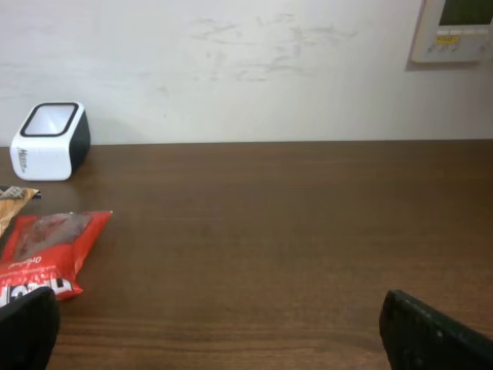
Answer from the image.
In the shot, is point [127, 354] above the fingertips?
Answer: no
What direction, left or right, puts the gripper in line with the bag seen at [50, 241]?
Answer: left
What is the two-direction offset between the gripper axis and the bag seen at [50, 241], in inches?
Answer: 6.7 inches to the left, 4.8 inches down
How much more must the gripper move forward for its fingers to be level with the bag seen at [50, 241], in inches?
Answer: 8.2 inches
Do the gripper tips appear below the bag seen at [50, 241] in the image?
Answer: yes
